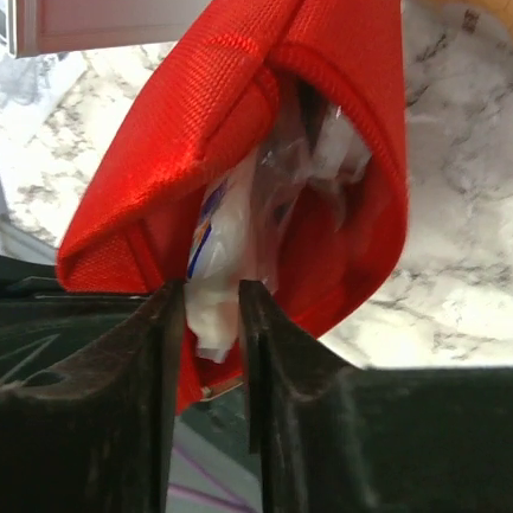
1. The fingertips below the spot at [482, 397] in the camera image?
No.
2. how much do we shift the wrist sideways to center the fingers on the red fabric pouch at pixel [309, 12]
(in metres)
Right by 0.023 m.
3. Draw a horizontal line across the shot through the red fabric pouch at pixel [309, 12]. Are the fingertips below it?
Yes.
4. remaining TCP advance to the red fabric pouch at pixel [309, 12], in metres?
About 0.014 m.
